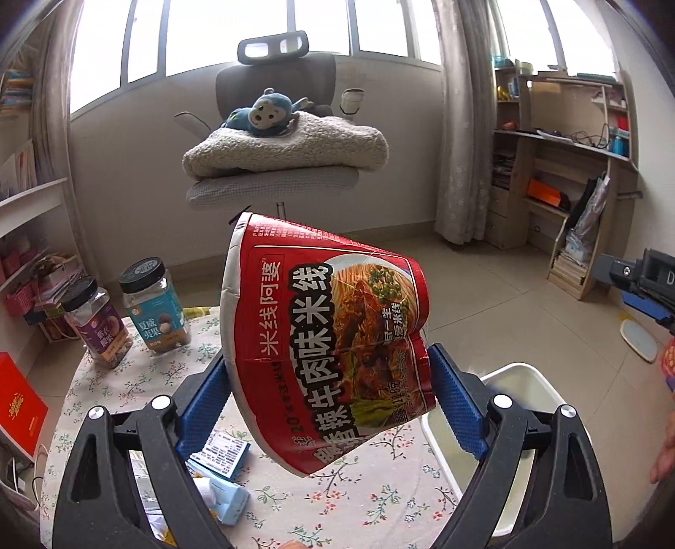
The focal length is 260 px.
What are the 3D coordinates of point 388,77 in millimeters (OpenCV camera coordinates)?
(301, -1078, 1057)

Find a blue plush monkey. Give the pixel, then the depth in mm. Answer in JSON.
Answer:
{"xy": [264, 114], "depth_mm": 559}

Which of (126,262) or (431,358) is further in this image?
(126,262)

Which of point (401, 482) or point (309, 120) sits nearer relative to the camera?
point (401, 482)

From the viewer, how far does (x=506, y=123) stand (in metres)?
1.208

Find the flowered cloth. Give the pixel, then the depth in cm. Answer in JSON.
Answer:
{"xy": [139, 380], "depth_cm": 33.7}

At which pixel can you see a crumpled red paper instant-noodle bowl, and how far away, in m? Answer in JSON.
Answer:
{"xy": [325, 338], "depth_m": 0.095}

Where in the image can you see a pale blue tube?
(228,501)

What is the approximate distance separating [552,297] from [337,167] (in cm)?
109.2

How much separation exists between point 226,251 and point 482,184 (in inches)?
55.78

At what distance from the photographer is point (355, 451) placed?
0.834ft

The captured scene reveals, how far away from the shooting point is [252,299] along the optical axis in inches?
3.72

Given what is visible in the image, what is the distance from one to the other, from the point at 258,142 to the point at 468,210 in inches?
43.91

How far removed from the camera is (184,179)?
1.018m

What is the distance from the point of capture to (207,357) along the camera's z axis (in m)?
0.389

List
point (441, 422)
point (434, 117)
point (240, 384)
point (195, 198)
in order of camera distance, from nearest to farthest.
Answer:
point (240, 384) < point (441, 422) < point (195, 198) < point (434, 117)

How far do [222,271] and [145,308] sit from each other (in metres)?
0.947

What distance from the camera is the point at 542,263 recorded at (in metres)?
1.153

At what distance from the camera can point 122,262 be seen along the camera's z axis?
1.055 meters

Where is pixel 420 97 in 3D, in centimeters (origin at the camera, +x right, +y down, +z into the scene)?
(50.1, -103.2, 114.8)

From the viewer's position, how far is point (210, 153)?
1.813 ft
